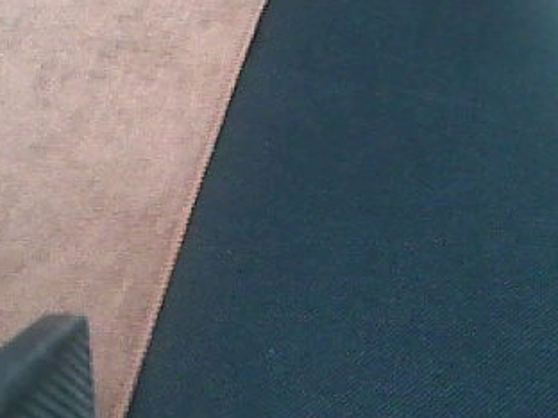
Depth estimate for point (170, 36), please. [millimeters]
491
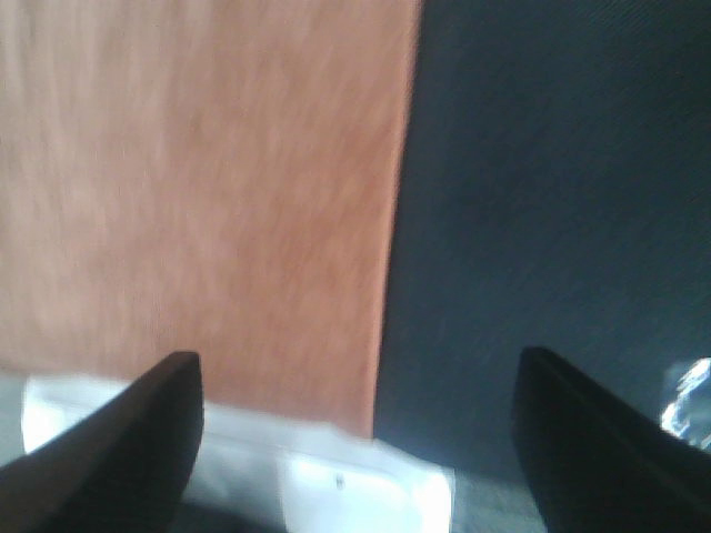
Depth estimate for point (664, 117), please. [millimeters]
216
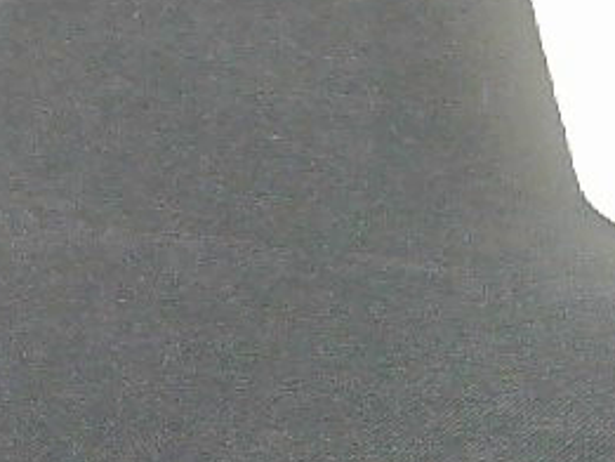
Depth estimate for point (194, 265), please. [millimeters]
465
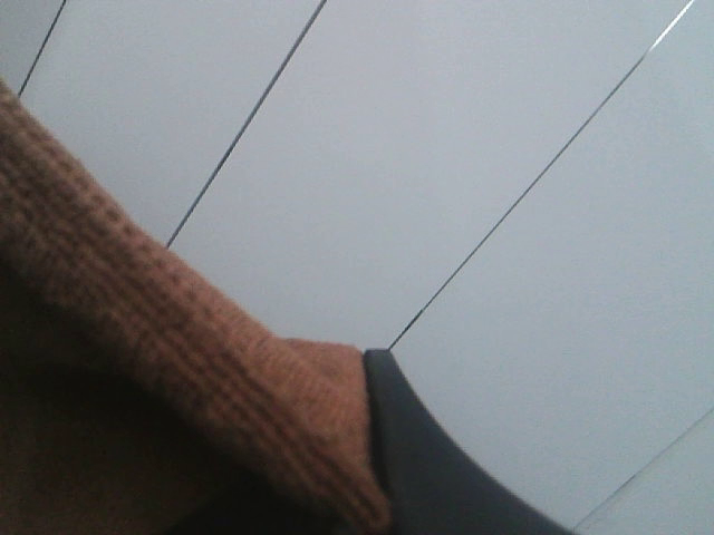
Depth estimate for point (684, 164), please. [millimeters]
651
